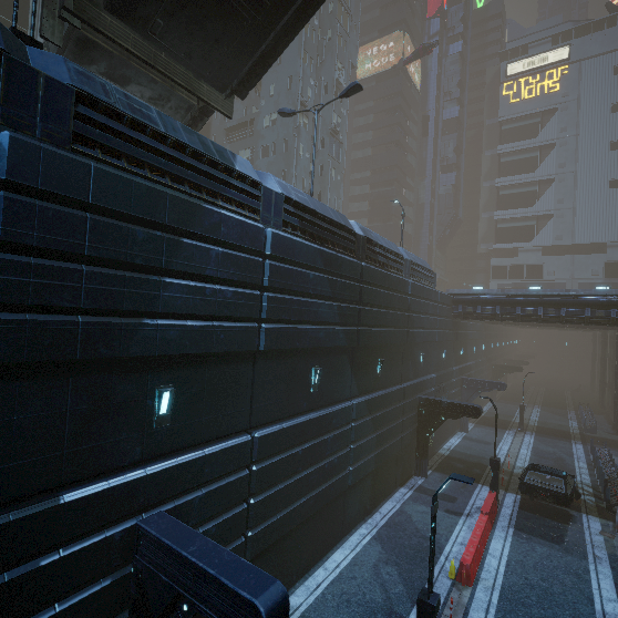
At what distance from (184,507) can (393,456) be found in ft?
45.7

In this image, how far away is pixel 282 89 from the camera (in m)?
34.4

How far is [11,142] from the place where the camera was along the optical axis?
222 inches

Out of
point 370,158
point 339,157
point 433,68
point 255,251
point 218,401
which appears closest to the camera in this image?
point 218,401

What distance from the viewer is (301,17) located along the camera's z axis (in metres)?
12.0

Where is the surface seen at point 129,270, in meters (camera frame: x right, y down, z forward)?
(-3.65, -0.78, 7.36)

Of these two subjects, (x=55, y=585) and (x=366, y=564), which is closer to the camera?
(x=55, y=585)

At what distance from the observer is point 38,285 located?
5962mm

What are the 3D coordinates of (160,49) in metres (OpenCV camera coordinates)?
(-4.59, -8.04, 11.20)

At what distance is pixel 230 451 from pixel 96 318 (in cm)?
488

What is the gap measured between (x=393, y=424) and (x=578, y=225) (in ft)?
187

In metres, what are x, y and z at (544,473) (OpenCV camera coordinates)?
(11.72, 8.18, 17.16)

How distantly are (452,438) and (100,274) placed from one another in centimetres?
3040

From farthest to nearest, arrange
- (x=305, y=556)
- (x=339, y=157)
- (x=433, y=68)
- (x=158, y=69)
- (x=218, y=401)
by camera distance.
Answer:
(x=433, y=68)
(x=339, y=157)
(x=305, y=556)
(x=158, y=69)
(x=218, y=401)

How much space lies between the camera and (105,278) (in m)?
6.80

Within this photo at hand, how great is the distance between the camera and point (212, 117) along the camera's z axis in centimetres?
4062

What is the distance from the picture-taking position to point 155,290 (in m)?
7.61

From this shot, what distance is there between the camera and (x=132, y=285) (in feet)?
23.6

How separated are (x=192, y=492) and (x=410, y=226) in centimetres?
6062

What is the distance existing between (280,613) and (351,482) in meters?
10.1

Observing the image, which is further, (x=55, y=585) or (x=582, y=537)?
(x=582, y=537)

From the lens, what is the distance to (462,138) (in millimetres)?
65592

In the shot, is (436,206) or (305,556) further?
(436,206)
